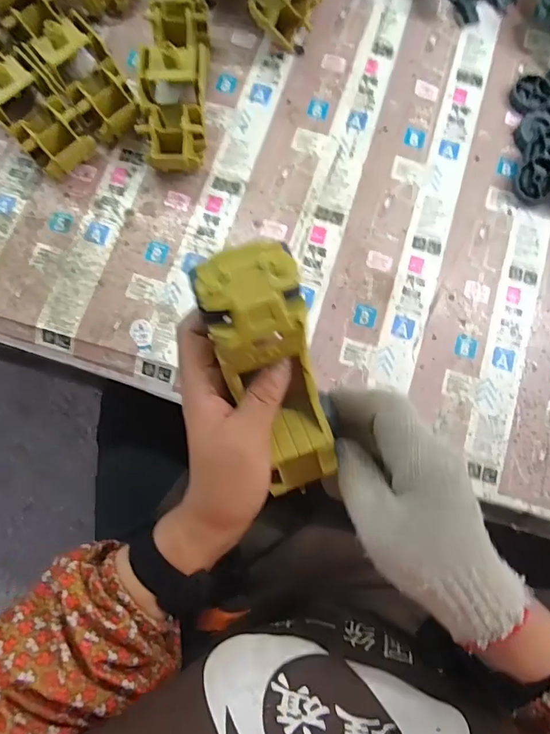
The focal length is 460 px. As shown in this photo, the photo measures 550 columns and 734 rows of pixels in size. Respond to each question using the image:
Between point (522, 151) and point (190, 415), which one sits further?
point (522, 151)

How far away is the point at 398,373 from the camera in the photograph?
0.408m

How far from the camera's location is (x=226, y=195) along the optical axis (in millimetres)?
444

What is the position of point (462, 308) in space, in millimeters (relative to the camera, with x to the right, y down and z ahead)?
(173, -53, 423)

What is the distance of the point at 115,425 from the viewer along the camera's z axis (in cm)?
53.8

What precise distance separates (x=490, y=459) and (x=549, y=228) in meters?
0.231

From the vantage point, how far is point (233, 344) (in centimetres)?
24.5

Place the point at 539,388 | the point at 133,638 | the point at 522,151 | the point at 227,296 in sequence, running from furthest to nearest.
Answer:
the point at 522,151 → the point at 539,388 → the point at 133,638 → the point at 227,296

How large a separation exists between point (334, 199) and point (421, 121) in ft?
0.404

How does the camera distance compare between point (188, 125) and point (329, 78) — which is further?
point (329, 78)

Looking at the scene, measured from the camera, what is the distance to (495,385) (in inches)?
16.08

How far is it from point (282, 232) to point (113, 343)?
0.183 metres

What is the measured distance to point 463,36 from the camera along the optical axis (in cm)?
48.5

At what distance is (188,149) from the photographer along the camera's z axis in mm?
413

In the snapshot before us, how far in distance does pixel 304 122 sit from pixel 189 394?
1.039 feet

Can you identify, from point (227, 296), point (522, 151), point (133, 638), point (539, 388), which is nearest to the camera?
point (227, 296)

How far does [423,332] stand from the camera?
417 millimetres

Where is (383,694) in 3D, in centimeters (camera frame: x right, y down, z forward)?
(7.3, 21.7, 29.5)

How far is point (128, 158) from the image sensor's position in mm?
455

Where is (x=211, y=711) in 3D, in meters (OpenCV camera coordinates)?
(-0.034, 0.185, 0.239)

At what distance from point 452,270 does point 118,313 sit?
1.013ft

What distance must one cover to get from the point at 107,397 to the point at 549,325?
0.474 meters

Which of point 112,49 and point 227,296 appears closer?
point 227,296
